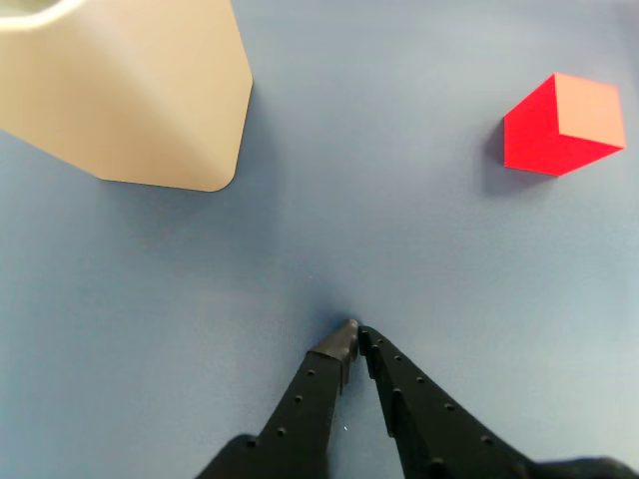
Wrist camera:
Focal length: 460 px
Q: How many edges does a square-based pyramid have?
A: Eight edges
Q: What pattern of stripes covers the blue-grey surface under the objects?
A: The blue-grey surface has no stripes; it looks plain.
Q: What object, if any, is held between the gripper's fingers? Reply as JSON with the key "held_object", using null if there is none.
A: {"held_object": null}
Q: What distance separates the spot at (21, 301) from the camera? (Unit: inches)
A: around 6.4 inches
Q: Find the distance between the spot at (54, 419) and the spot at (327, 146). (Unit: inches)
A: around 6.1 inches
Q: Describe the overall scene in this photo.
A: A robot gripper with dark fingers reaches in from the bottom edge over a plain blue-grey surface. A small red block sits at the upper right, and a beige, open-topped container is partly visible at the upper left.
Q: how far the spot at (247, 52) from the spot at (21, 301)
(Unit: inches)
A: around 5.6 inches
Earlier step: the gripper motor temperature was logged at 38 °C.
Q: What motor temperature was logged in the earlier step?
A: 38 °C
Q: If you measured straight from the spot at (536, 100) to the red cube at pixel (563, 126) with a ruler, what would you get? (Unit: inches)
A: around 0.7 inches
